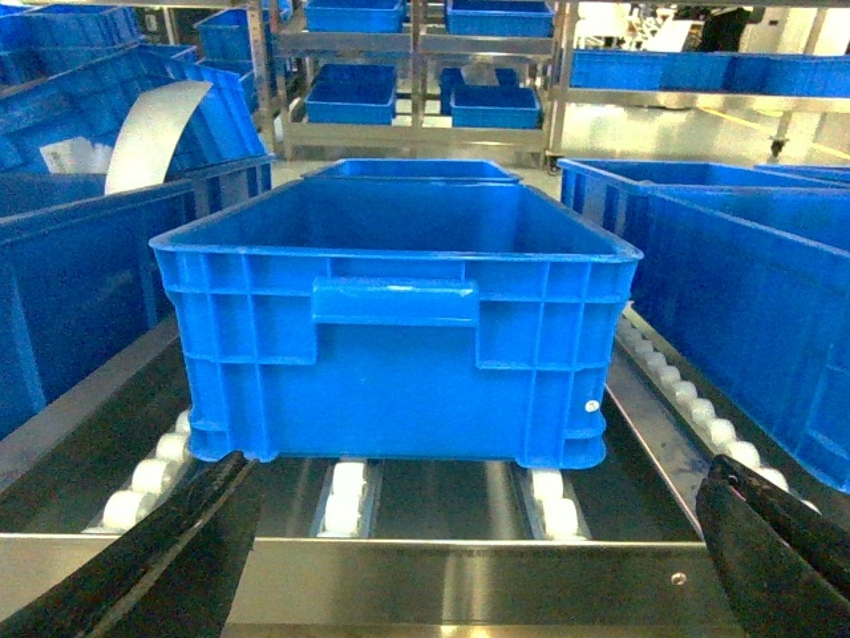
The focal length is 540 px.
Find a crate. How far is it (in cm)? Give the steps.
Location: (399, 372)
Edges: (174, 306), (617, 317)
Size in pixels = √((617 − 174)² + (317 − 306)²) = 443 px
True size ≈ 28.6 cm
Distance = focal length × true size / size in pixels = 540 × 28.6 / 443 = 34.9 cm
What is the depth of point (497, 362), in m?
0.355
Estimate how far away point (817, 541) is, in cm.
7.7
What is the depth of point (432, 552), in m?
0.298
